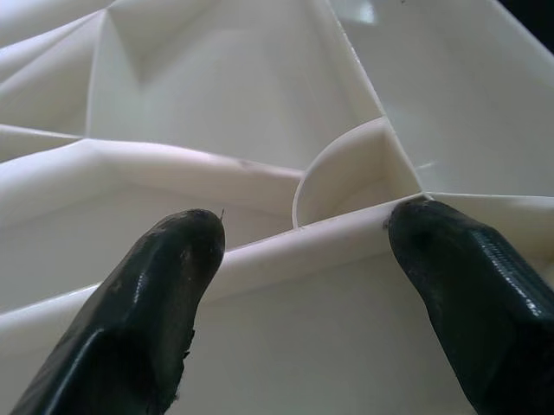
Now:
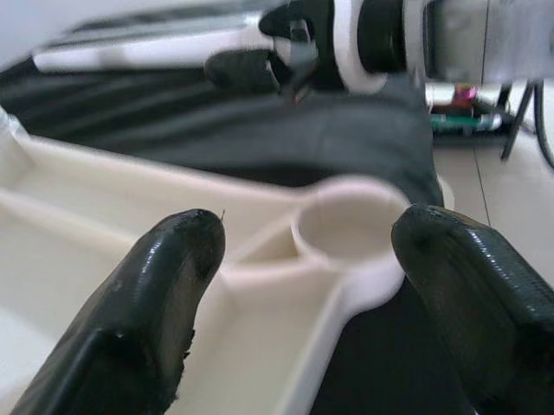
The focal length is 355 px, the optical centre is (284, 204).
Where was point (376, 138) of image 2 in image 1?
out of view
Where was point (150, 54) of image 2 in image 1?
out of view
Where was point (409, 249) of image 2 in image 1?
on the gripper
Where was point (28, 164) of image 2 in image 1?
out of view
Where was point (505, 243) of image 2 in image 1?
on the gripper
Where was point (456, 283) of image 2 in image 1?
on the gripper
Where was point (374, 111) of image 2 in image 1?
out of view
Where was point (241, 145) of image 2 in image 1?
out of view
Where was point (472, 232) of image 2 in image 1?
on the gripper
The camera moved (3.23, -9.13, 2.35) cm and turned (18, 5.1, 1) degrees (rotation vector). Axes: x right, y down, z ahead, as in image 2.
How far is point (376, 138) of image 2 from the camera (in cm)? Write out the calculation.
In image 1: out of view, so can't triangulate
Depth ≈ 27.3 cm
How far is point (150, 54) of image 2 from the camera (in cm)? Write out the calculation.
In image 1: out of view, so can't triangulate
Depth ≈ 45.3 cm
